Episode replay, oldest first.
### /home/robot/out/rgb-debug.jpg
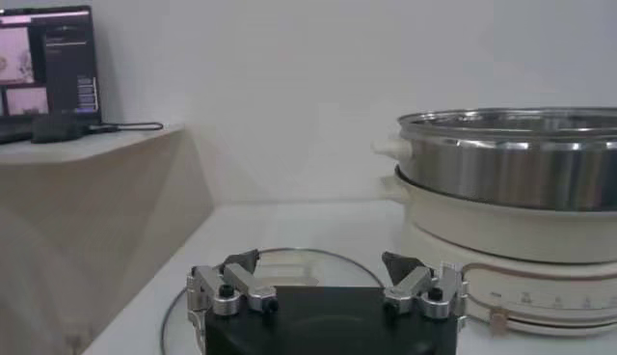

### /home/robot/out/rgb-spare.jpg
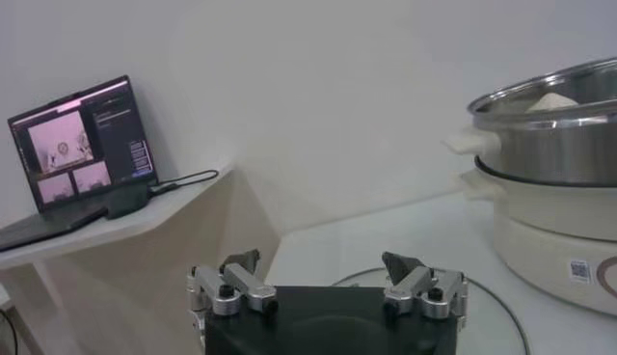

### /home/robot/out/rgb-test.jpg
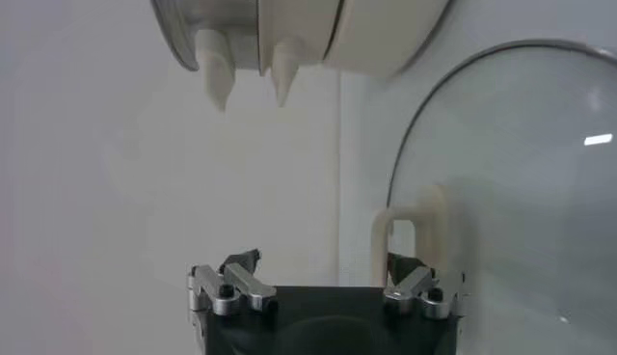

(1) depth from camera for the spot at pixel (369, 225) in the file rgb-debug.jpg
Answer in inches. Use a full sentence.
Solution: From where the picture was taken, the spot at pixel (369, 225) in the file rgb-debug.jpg is about 24.2 inches away.
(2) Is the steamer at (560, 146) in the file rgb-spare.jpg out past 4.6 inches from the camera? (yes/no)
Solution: yes
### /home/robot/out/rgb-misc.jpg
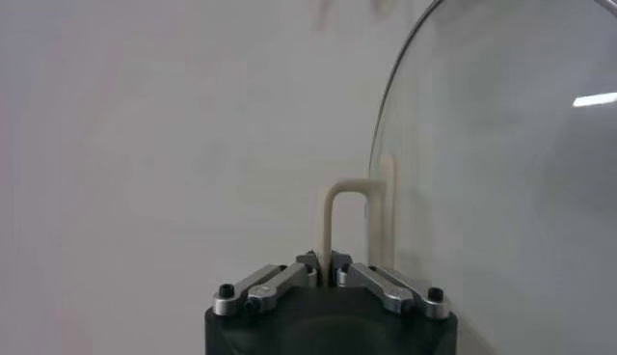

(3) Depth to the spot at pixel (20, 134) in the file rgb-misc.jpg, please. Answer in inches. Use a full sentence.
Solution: The camera is separated from the spot at pixel (20, 134) in the file rgb-misc.jpg by 22.6 inches.
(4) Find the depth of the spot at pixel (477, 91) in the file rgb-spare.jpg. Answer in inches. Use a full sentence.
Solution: The spot at pixel (477, 91) in the file rgb-spare.jpg sits 24.9 inches from the camera.
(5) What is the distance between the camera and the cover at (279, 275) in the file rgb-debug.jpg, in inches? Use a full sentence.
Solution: The cover at (279, 275) in the file rgb-debug.jpg appears at a camera distance of 18.9 inches.
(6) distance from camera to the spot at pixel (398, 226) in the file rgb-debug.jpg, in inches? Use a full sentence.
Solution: The picture puts the spot at pixel (398, 226) in the file rgb-debug.jpg at a depth of 23.7 inches.
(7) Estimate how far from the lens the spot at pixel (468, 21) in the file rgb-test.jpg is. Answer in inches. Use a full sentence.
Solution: The spot at pixel (468, 21) in the file rgb-test.jpg has a depth from the camera of 8.7 inches.
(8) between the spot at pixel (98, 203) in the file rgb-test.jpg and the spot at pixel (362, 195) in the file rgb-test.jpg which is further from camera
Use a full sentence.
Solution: Ranking the spot at pixel (98, 203) in the file rgb-test.jpg and the spot at pixel (362, 195) in the file rgb-test.jpg by depth, the farther comes out as the spot at pixel (98, 203) in the file rgb-test.jpg.
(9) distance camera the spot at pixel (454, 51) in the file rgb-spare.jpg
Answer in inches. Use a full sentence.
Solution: The estimated depth of the spot at pixel (454, 51) in the file rgb-spare.jpg from the camera is 24.3 inches.
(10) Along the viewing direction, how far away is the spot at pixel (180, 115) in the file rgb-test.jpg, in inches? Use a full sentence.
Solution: The range from the camera to the spot at pixel (180, 115) in the file rgb-test.jpg is 22.0 inches.
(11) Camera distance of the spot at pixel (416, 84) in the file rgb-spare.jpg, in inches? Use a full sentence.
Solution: The spot at pixel (416, 84) in the file rgb-spare.jpg appears at a camera distance of 25.4 inches.
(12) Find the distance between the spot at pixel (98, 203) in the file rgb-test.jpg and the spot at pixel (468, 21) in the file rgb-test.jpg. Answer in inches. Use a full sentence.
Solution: Taking depth into account, the spot at pixel (98, 203) in the file rgb-test.jpg and the spot at pixel (468, 21) in the file rgb-test.jpg are 23.3 inches apart.
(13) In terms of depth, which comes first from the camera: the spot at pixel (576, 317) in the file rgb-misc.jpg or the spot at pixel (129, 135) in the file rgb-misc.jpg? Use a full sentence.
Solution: Looking at the spot at pixel (576, 317) in the file rgb-misc.jpg and the spot at pixel (129, 135) in the file rgb-misc.jpg, what sits nearer the lens is the spot at pixel (576, 317) in the file rgb-misc.jpg.
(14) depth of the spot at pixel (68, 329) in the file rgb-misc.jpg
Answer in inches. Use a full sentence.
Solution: The distance from the camera to the spot at pixel (68, 329) in the file rgb-misc.jpg is 22.0 inches.
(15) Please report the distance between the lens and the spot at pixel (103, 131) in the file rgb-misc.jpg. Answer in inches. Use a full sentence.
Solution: The range from the camera to the spot at pixel (103, 131) in the file rgb-misc.jpg is 22.3 inches.
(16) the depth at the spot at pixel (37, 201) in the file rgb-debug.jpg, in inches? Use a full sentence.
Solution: The spot at pixel (37, 201) in the file rgb-debug.jpg appears at a camera distance of 32.3 inches.
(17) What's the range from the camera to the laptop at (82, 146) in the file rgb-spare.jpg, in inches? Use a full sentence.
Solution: The laptop at (82, 146) in the file rgb-spare.jpg appears at a camera distance of 29.0 inches.
